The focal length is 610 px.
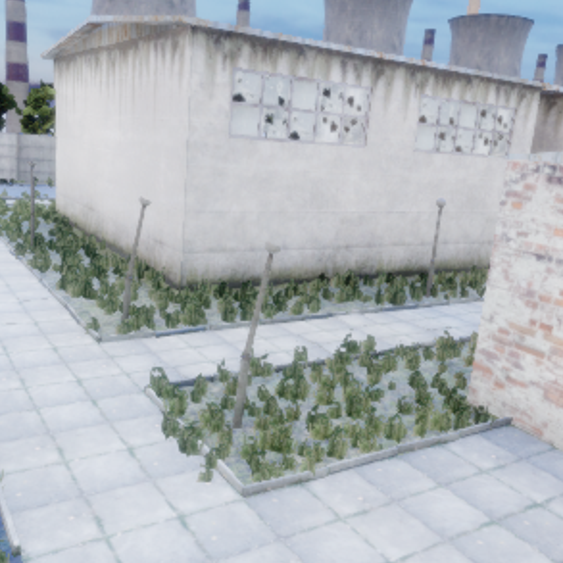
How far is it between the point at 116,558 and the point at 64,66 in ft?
90.0

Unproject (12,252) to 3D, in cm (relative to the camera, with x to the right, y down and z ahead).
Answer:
(-1001, -107, 2260)

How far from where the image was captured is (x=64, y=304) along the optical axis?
16961 mm

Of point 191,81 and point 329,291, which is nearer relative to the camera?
point 191,81

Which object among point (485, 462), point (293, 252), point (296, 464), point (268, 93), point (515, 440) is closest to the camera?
point (296, 464)

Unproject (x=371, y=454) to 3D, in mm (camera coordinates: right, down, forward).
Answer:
(1469, 2836, 10104)

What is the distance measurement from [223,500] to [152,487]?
1070mm

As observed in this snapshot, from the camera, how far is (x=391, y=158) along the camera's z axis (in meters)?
23.0

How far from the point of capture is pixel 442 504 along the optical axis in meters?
9.12

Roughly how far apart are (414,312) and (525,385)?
795cm

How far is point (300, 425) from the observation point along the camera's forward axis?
11.2 metres

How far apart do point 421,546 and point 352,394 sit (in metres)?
4.41

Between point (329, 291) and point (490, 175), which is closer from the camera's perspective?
point (329, 291)

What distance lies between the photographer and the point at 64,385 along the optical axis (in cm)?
1198

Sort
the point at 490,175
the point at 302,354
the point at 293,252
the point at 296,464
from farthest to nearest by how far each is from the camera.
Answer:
the point at 490,175, the point at 293,252, the point at 302,354, the point at 296,464

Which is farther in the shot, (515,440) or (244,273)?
(244,273)

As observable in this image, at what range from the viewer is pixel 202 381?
40.1ft

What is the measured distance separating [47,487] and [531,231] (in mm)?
9267

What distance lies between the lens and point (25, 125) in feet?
164

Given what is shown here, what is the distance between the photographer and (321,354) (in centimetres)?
1502

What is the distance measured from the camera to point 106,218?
25.4 meters

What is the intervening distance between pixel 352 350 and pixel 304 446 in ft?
17.1

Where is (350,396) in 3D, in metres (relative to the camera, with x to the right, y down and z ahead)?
(1.29, 2.17, 11.58)
